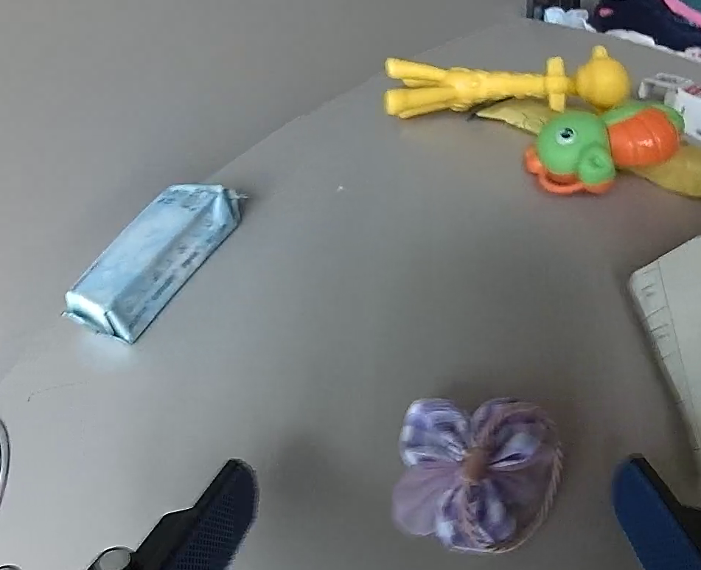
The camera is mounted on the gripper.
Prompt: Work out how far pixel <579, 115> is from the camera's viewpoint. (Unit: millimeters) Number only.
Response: 167

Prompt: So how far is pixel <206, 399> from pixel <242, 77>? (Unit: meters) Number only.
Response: 0.186

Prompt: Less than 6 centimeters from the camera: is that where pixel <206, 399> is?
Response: no

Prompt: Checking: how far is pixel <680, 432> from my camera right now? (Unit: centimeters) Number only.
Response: 9.8

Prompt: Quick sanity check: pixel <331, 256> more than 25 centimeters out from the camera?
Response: no

